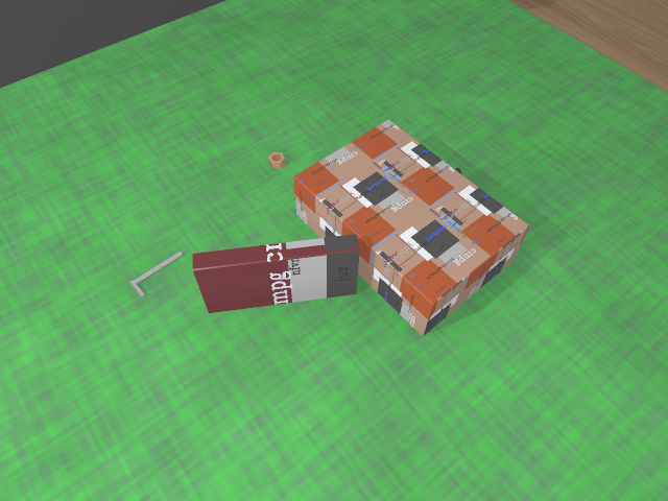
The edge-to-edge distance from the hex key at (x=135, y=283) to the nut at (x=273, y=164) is 11.7 centimetres.
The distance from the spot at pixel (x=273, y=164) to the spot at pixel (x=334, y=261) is 15.3 centimetres.
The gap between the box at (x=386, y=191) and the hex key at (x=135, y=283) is 9.9 centimetres.
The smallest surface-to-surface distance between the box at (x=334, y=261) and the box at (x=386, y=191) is 0.6 centimetres.
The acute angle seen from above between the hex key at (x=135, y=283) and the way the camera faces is 48 degrees.
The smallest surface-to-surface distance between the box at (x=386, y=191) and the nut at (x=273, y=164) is 5.2 centimetres.
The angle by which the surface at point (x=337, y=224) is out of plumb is 1 degree.
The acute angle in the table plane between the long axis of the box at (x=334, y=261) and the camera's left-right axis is 9 degrees.
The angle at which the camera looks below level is 55 degrees.
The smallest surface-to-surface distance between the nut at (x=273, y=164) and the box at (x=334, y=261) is 12.7 centimetres.
